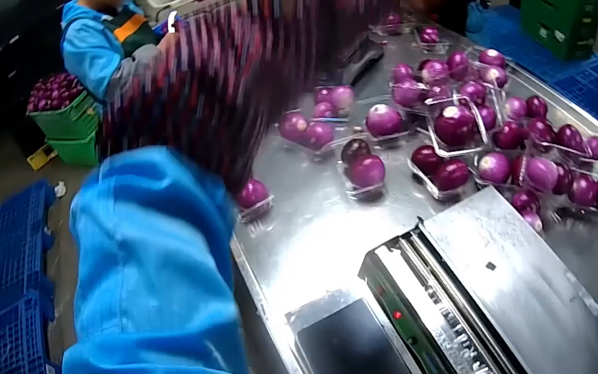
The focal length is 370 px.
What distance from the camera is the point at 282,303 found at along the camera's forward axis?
28.08 inches

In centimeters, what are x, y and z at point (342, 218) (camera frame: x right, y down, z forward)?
(10.4, 7.4, 87.8)

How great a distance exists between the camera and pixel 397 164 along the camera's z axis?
965 millimetres

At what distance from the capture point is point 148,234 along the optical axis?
18.2 centimetres

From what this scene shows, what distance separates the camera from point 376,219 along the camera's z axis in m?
0.86

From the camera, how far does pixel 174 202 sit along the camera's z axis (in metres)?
0.20

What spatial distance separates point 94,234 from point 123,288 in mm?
34

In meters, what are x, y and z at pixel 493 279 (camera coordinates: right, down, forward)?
(0.306, 0.144, 0.514)

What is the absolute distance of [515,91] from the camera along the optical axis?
3.589 ft

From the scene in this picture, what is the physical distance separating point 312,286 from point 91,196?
600 mm

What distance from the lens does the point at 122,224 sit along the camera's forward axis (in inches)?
7.12

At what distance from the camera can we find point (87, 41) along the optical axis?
1070 mm

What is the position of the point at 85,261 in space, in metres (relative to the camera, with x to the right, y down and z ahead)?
(-0.114, 0.039, 0.172)

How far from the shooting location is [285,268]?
78.3cm
